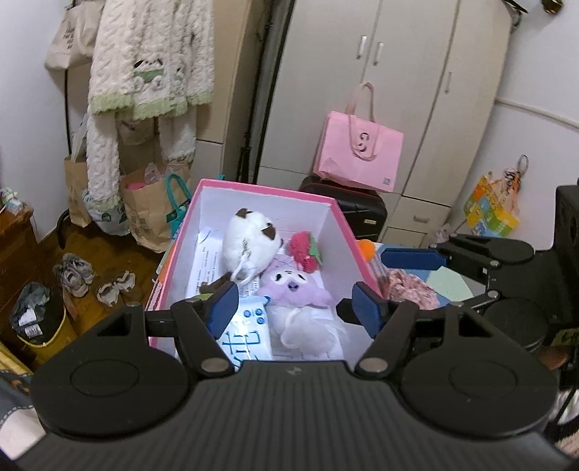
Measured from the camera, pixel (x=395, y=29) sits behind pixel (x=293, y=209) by 395 millimetres.
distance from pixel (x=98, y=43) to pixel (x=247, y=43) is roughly 680 millimetres
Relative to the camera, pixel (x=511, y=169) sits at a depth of 814 millimetres.
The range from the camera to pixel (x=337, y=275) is 353 millimetres.
